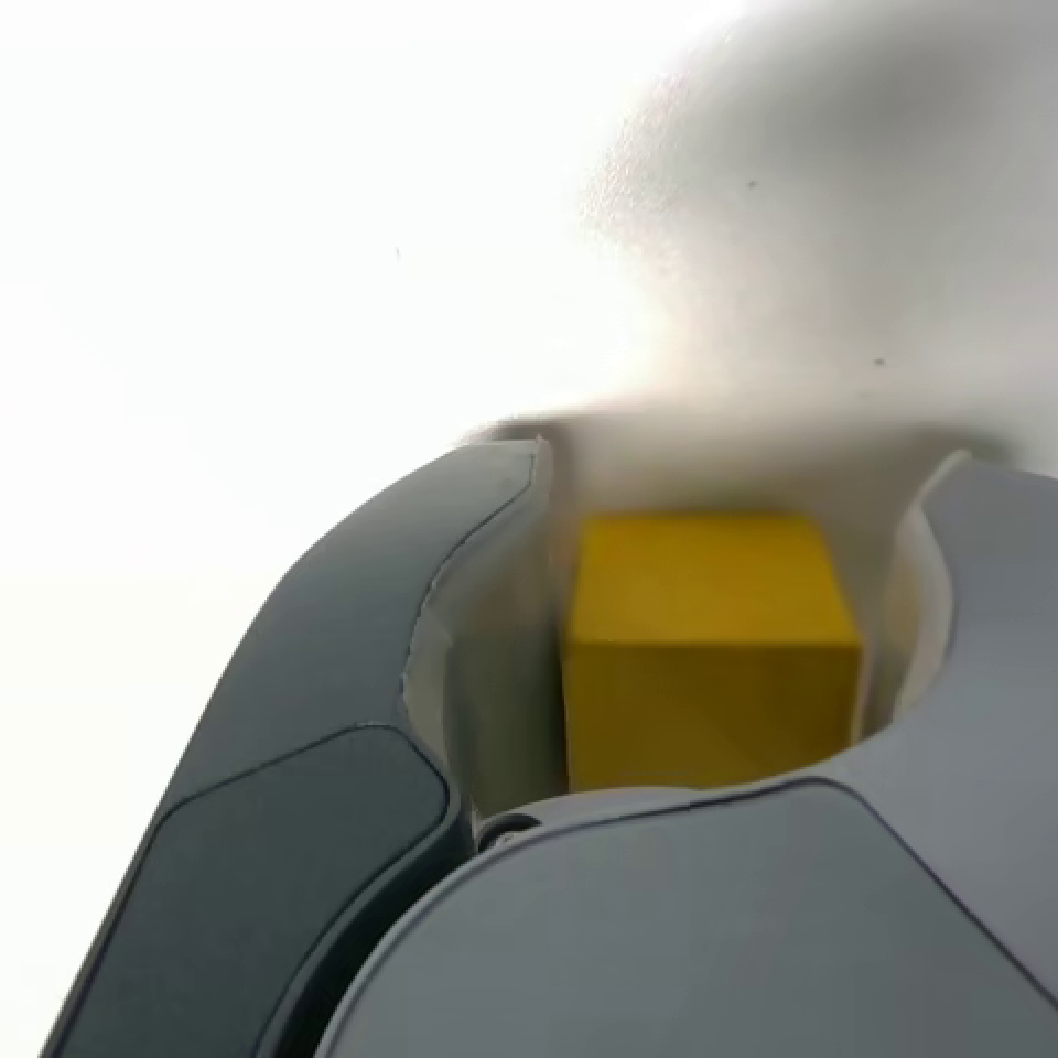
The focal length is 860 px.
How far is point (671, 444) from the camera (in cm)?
14.4
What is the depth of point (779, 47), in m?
0.117
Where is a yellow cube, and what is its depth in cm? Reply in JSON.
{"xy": [713, 660], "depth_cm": 11.4}
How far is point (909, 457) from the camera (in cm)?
14.1
